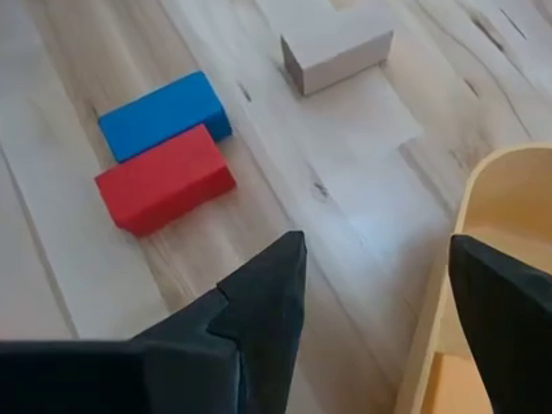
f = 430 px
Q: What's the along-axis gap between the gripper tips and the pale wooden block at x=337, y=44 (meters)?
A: 0.161 m.
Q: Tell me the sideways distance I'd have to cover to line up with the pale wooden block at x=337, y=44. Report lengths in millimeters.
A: Left: 13 mm.
